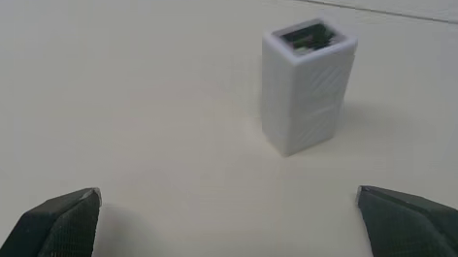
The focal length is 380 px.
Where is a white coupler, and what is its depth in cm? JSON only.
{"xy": [307, 87], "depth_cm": 9.6}
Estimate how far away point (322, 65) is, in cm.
9.2
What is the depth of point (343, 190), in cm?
10.6
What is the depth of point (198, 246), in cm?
9.9
